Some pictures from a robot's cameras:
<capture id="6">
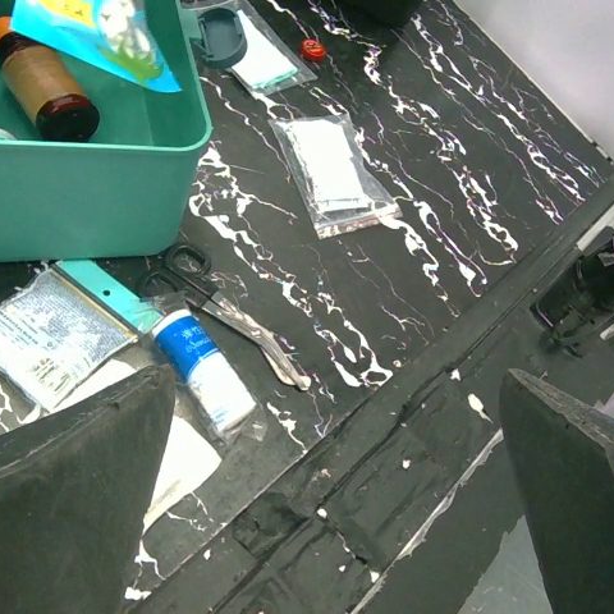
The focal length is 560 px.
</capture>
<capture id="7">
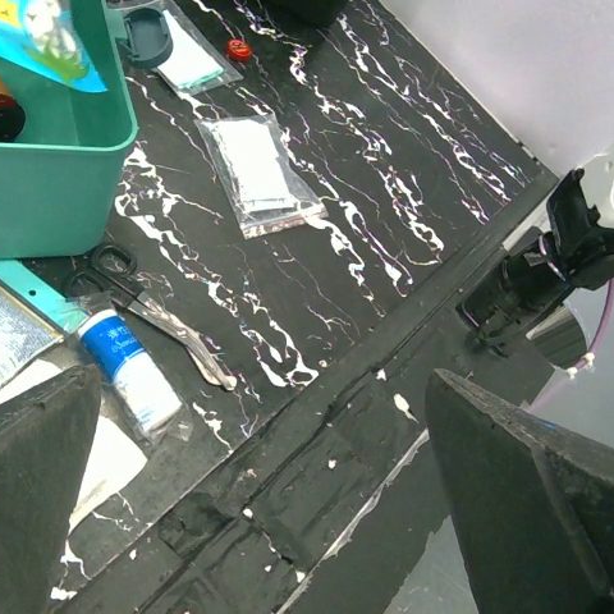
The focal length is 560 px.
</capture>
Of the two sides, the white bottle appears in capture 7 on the left.
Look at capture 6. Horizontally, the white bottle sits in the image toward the left.
